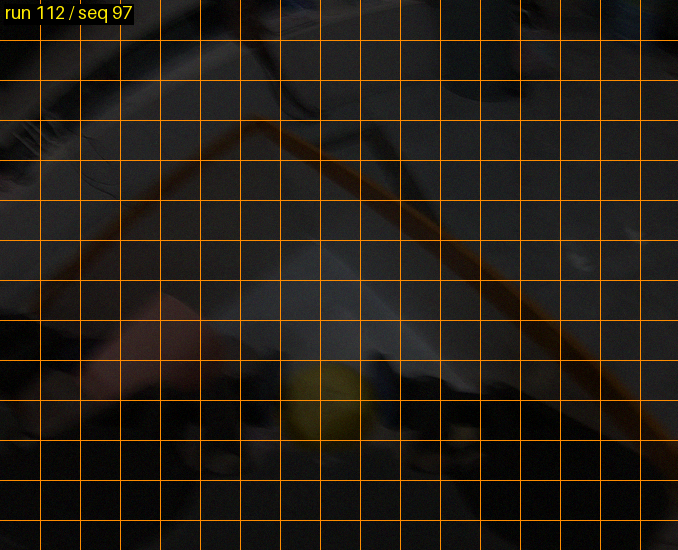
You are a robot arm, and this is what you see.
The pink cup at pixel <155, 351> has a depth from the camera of 15.3 cm.
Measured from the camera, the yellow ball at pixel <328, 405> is 9.9 cm away.
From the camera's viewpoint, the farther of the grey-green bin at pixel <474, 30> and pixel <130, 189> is pixel <130, 189>.
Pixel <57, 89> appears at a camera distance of 89.0 cm.
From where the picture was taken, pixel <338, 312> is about 23.6 cm away.
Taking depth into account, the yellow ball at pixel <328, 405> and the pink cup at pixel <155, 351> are 10.1 cm apart.
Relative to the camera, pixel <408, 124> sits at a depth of 94.8 cm.
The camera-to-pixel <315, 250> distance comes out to 26.3 cm.
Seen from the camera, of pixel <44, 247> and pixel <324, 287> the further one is pixel <44, 247>.
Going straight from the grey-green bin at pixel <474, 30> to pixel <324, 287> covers 93.4 cm.
